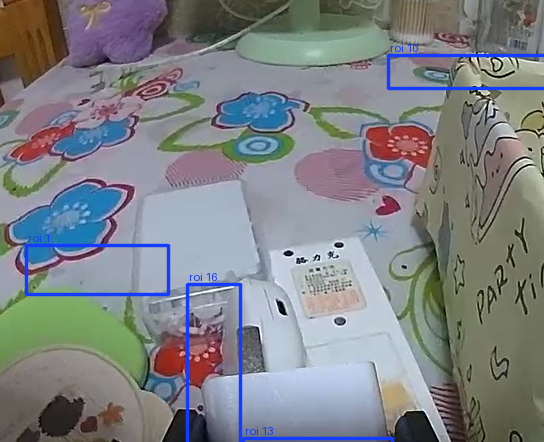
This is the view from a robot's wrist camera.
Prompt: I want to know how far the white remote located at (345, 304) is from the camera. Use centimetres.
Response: The range from the camera to the white remote located at (345, 304) is 18.7 cm.

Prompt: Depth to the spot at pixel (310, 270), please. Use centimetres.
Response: The z-distance from the camera to the spot at pixel (310, 270) is 20.5 cm.

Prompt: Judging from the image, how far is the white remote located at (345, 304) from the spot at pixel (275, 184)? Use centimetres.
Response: From the white remote located at (345, 304) to the spot at pixel (275, 184) it is 12.8 cm.

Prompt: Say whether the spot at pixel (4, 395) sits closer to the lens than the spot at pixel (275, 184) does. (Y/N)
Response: Y.

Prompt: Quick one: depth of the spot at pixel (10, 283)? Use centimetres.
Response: The camera sees the spot at pixel (10, 283) at a depth of 24.7 cm.

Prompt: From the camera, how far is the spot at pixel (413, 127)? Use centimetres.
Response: The distance from the camera to the spot at pixel (413, 127) is 35.8 cm.

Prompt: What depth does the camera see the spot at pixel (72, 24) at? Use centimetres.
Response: Measured from the camera, the spot at pixel (72, 24) is 55.3 cm away.

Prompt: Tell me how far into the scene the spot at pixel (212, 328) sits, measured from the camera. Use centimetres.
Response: From the viewpoint of this photo, the spot at pixel (212, 328) is 20.1 cm away.

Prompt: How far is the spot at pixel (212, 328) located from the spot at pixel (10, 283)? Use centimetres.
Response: The actual distance between the spot at pixel (212, 328) and the spot at pixel (10, 283) is close to 13.2 cm.

